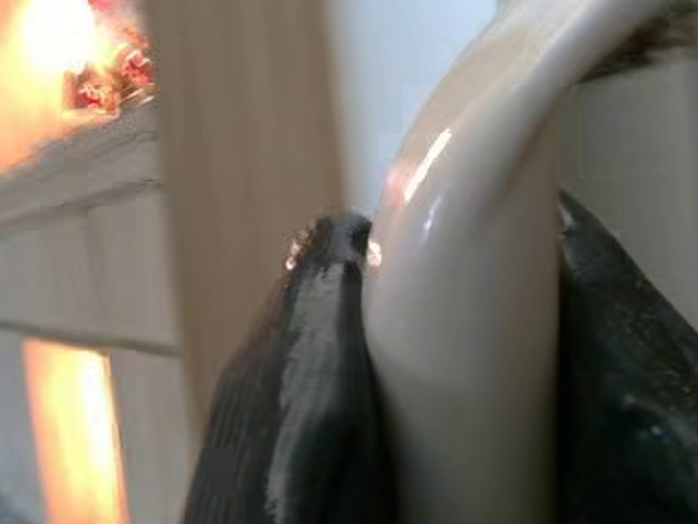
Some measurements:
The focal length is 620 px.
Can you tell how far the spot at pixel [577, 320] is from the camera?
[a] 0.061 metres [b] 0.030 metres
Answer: [a]
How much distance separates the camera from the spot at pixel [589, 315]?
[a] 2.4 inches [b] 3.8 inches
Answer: [a]
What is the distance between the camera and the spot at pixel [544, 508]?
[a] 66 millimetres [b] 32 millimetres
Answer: [a]
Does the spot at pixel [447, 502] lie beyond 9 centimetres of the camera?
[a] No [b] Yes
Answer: [a]
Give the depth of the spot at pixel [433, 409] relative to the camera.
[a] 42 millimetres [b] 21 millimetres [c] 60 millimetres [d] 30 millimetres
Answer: [c]
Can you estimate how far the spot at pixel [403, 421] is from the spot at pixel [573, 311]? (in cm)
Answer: 2.0 centimetres
